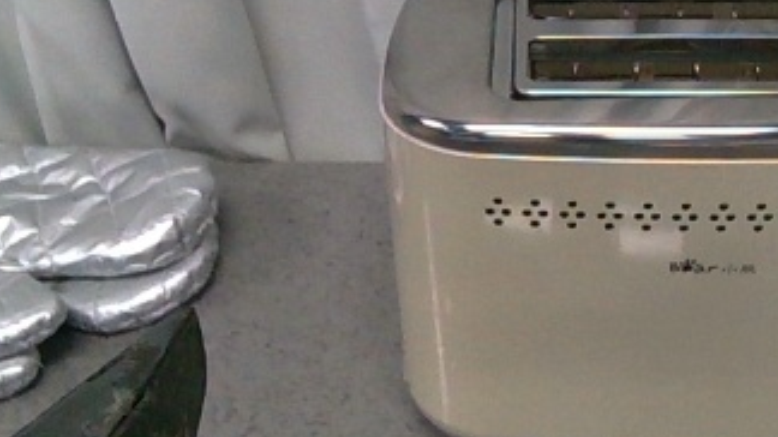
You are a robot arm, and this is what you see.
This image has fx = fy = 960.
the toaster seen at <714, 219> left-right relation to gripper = right
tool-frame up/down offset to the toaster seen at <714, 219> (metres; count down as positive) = 0.132
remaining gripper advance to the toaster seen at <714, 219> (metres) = 0.201
